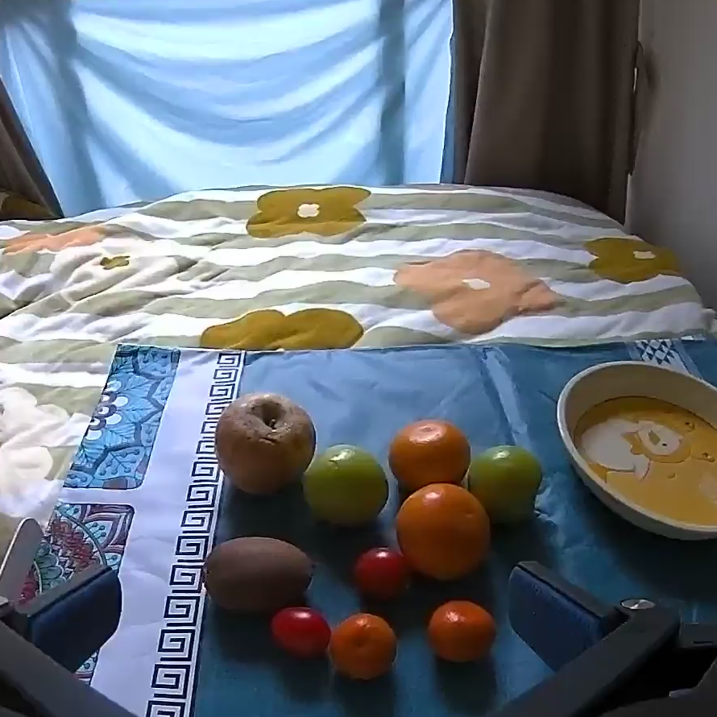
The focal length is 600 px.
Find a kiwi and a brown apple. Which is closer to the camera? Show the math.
Kiwi: at (258, 574), depth ≈ 35.2 cm
Brown apple: at (266, 443), depth ≈ 40.4 cm
Comparison: 35.2 < 40.4
Closer to the camera: kiwi
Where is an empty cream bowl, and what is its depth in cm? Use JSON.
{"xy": [667, 449], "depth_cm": 44.8}
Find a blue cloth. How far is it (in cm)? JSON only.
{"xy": [486, 681], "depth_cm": 32.0}
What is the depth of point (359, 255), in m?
1.152
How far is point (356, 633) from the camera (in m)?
0.319
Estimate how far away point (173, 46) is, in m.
1.410
